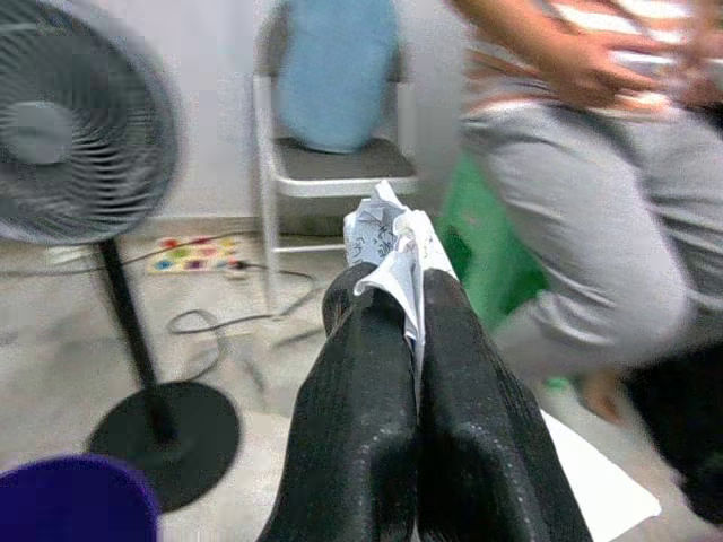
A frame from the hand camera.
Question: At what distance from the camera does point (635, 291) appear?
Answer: 57.3 centimetres.

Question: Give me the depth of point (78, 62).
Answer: 45.3 centimetres.

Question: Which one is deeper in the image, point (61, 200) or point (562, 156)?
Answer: Point (562, 156).

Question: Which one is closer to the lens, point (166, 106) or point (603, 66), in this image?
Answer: Point (166, 106).

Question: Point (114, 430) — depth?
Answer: 90.3 centimetres.

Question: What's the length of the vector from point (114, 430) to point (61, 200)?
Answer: 58.1 centimetres.

